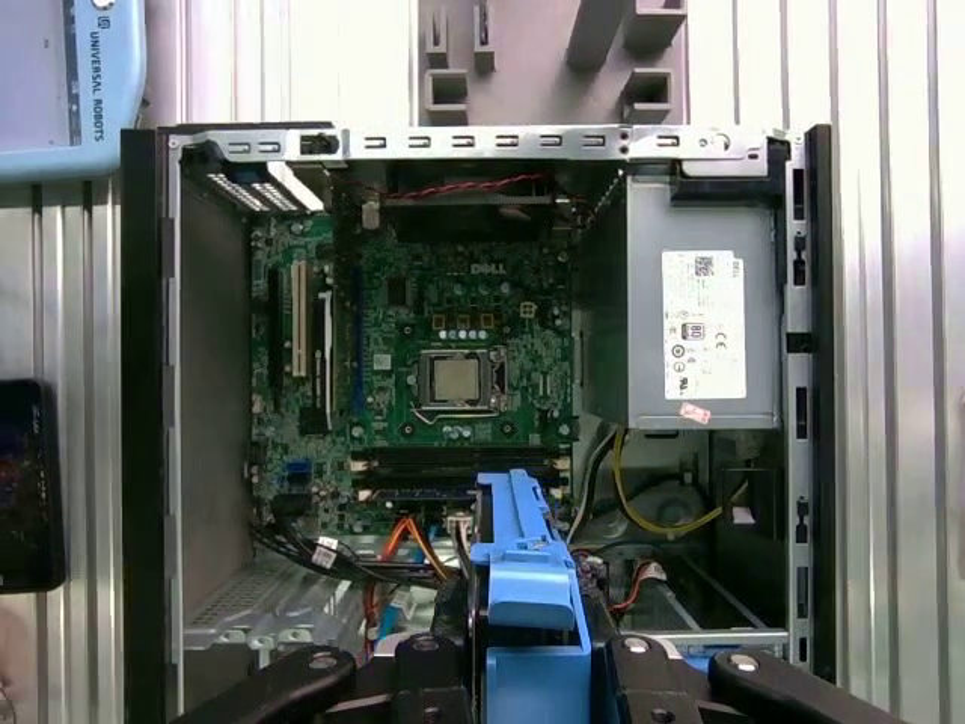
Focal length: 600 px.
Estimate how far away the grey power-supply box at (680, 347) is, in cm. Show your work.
Actual size ≈ 11.7 cm
Edges: (680, 204), (680, 427)
Size in pixels = 427 − 204 = 223 px
Distance from the camera = focal length × actual size ÷ size in pixels = 600 × 11.7 ÷ 223 = 31.5 cm
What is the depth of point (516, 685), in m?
0.116
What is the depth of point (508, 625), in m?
0.120
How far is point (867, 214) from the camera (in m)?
0.470
